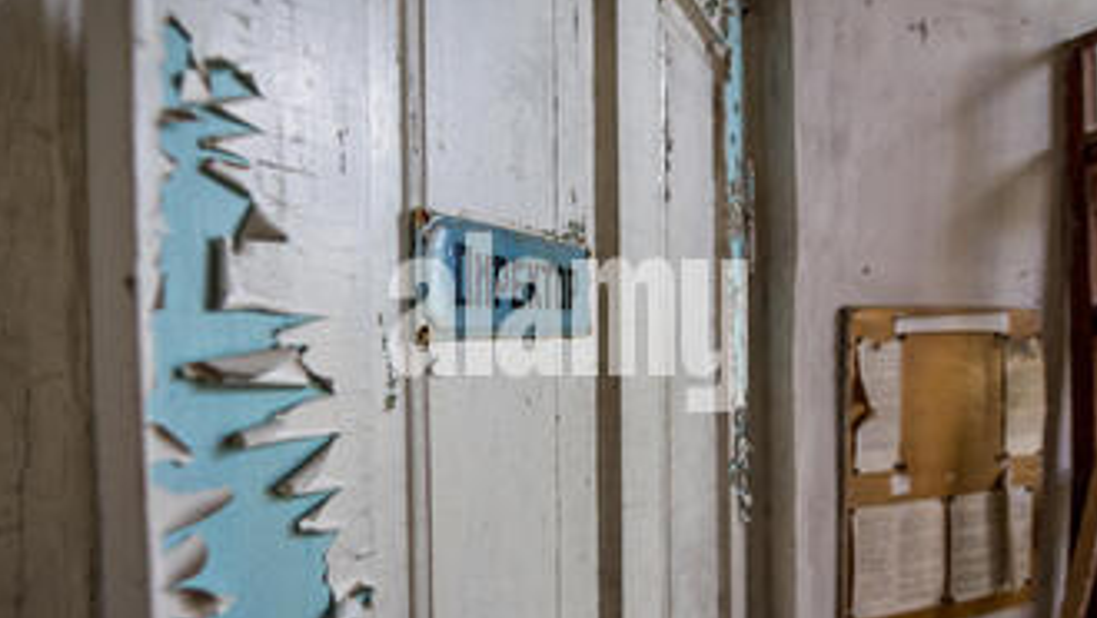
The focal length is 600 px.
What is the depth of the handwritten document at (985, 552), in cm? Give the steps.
Edge pixels: (987, 491), (987, 597)
Real size ≈ 18.9 cm
Size in the image = 597 - 491 = 106 px
Distance from the camera = focal length * real size / size in the image = 600 * 18.9 / 106 = 107.0 cm
